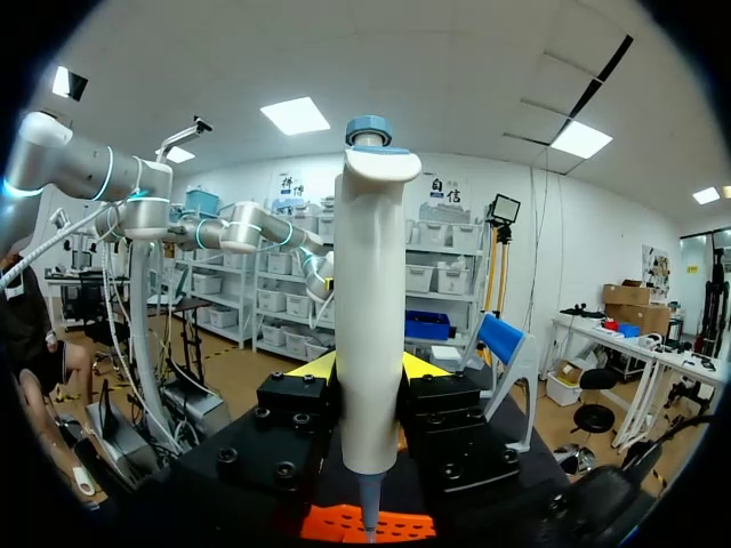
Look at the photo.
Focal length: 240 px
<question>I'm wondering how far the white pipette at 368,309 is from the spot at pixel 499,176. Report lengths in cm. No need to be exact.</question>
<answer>313</answer>
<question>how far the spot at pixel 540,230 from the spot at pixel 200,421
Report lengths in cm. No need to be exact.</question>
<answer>355</answer>
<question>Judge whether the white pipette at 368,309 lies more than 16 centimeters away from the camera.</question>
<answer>no</answer>
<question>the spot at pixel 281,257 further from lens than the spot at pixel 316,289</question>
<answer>yes</answer>
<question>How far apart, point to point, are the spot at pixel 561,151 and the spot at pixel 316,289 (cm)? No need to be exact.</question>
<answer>293</answer>
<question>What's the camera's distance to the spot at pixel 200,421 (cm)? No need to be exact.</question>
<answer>76</answer>
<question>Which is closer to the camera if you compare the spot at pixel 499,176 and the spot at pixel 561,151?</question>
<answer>spot at pixel 561,151</answer>
